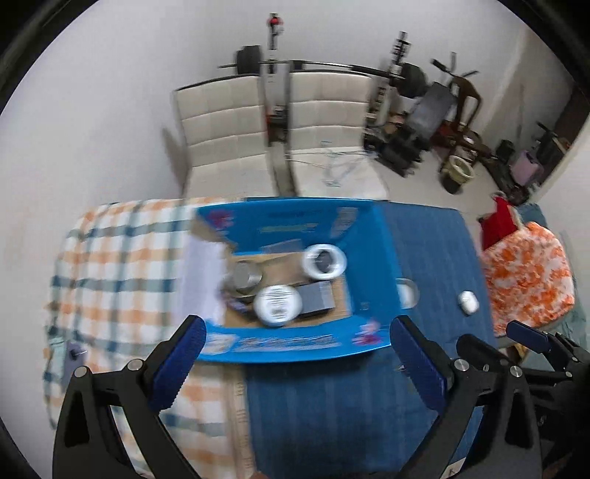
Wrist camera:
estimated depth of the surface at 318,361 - 14.0 inches.
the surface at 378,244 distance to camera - 14.2 inches.
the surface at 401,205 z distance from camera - 20.6 inches.
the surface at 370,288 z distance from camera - 14.3 inches.
